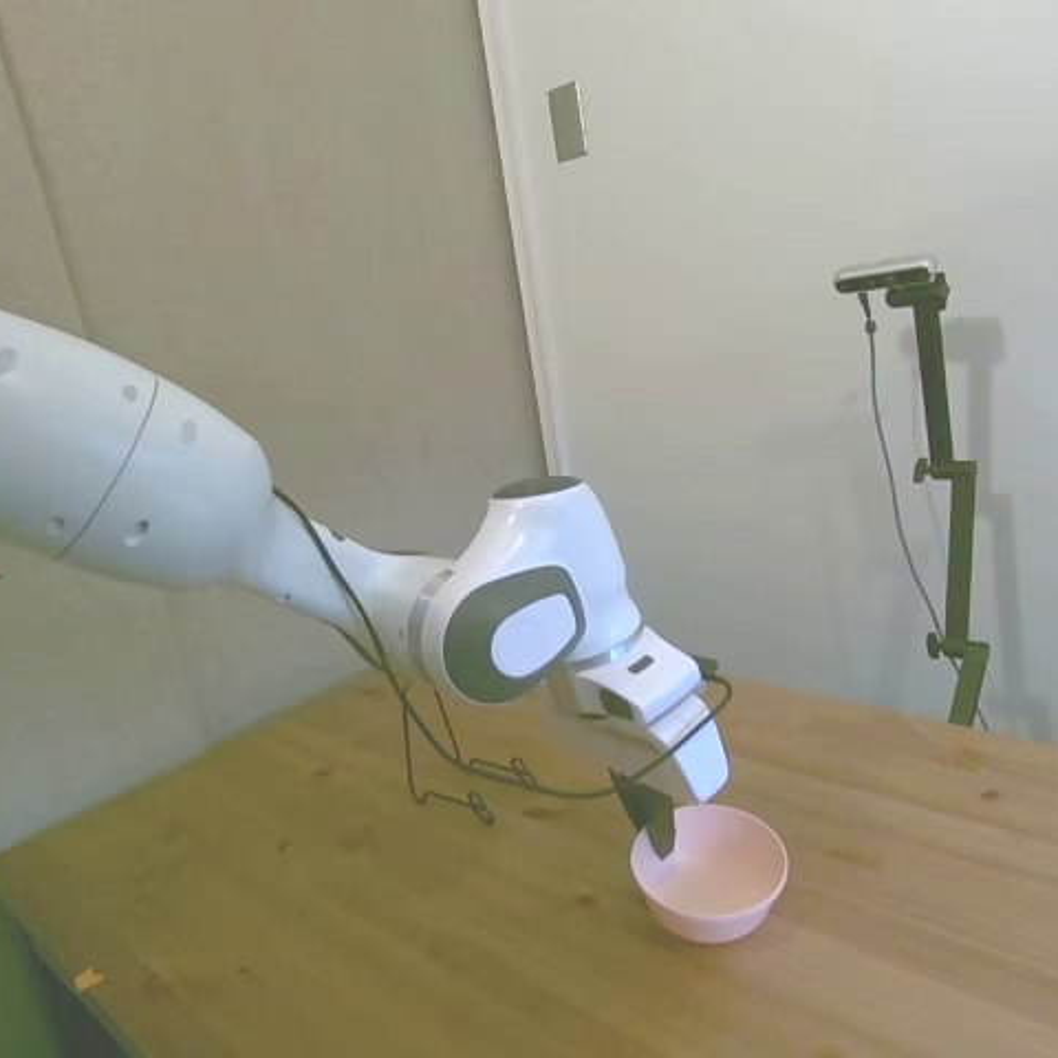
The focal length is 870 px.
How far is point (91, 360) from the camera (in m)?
0.42
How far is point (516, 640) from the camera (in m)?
0.57
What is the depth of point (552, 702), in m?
0.75
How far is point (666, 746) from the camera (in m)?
0.61
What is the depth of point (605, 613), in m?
0.64
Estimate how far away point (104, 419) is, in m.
0.41
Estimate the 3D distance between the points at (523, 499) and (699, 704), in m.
0.20
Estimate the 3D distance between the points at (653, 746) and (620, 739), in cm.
3.9
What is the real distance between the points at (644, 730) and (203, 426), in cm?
35.5
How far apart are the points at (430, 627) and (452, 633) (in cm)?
2.2
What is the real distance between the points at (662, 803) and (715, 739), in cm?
11.3
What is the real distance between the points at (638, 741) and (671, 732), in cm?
5.6
